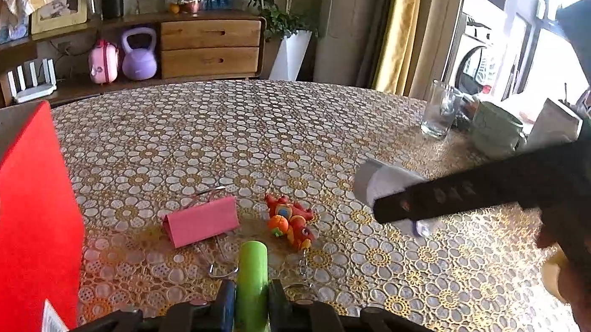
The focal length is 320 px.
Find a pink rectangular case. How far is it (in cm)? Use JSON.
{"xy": [203, 221], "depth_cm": 21.6}
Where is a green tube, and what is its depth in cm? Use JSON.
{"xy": [252, 306], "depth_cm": 13.2}
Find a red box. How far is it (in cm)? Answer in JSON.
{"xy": [14, 235], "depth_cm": 10.4}
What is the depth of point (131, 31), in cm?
125.7
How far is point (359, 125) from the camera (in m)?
0.405
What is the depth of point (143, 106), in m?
0.399
